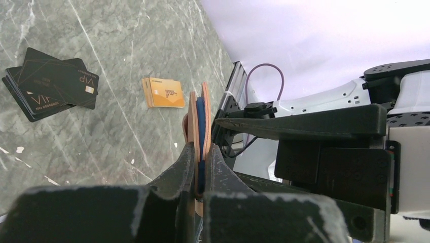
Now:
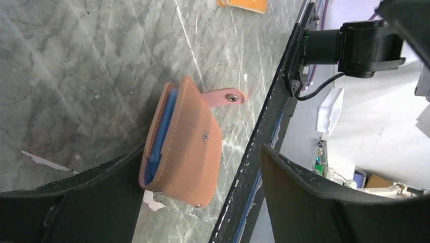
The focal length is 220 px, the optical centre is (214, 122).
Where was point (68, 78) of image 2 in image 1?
[67, 145]
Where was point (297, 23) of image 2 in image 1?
[220, 109]
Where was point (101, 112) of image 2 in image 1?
[81, 161]
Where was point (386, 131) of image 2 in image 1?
hidden
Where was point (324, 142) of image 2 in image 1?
hidden
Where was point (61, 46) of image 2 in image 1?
[65, 132]
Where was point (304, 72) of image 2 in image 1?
[235, 140]
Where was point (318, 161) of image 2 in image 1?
hidden
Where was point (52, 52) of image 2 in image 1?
[62, 135]
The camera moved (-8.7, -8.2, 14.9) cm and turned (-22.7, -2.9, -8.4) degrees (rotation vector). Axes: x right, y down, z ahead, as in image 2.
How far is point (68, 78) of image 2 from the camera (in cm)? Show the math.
In image 1: (67, 145)
Lens distortion: small
Without the rotation = (67, 145) rotated by (22.7, 2.9, 8.4) degrees = (80, 35)
Disparity in y = 35 - 78 = -43 px
Pixels from centre = 35 - 122 = -87 px
Depth = (focal length * move down - pixels from centre * move ahead) / disparity = (220 * (-8.2) - (-87) * 14.9) / (-43) = (-1804 - (-1296.3)) / (-43) = -507.7 / (-43) = 11.8 cm
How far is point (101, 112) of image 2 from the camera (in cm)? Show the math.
In image 1: (81, 161)
Lens distortion: small
Without the rotation = (81, 161) rotated by (22.7, 2.9, 8.4) degrees = (95, 54)
Disparity in y = 54 - 112 = -58 px
Pixels from centre = 54 - 122 = -68 px
Depth = (focal length * move down - pixels from centre * move ahead) / disparity = (220 * (-8.2) - (-68) * 14.9) / (-58) = (-1804 - (-1013.2)) / (-58) = -790.8 / (-58) = 13.6 cm
